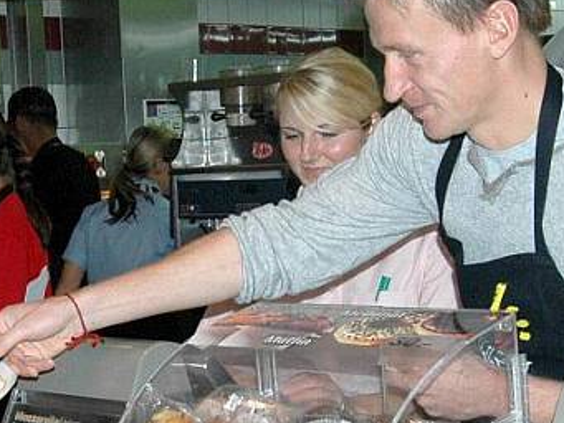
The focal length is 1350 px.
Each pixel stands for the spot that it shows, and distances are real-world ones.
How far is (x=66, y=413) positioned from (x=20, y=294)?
2.27m

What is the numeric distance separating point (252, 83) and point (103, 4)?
312 centimetres

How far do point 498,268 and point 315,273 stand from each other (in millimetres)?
403

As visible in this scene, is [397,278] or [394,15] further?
[397,278]

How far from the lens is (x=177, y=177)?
5292 millimetres

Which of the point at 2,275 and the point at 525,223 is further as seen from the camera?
the point at 2,275

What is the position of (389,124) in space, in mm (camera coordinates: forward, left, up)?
(2458, -190, 153)

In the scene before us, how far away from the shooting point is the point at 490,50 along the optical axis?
6.94ft

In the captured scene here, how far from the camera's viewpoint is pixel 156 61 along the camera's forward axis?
8191 mm

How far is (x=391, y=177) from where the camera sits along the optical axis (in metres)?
2.46

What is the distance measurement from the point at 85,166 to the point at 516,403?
13.4 ft

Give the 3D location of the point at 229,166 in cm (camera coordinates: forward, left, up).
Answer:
(518, 20, 17)

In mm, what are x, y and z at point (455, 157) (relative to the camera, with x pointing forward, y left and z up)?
(2323, -290, 89)

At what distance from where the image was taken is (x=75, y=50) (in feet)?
27.2

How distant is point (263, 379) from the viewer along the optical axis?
2164mm

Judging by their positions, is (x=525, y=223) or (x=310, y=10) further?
(x=310, y=10)

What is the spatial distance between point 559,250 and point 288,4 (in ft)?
26.8

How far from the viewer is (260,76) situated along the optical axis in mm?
5149

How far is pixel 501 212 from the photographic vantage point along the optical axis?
2225 mm

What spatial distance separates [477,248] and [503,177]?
15 cm

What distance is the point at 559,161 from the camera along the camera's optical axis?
2.14 metres

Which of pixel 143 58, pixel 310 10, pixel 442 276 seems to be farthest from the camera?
pixel 310 10

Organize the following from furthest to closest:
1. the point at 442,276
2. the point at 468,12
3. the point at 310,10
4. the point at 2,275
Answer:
the point at 310,10 → the point at 2,275 → the point at 442,276 → the point at 468,12
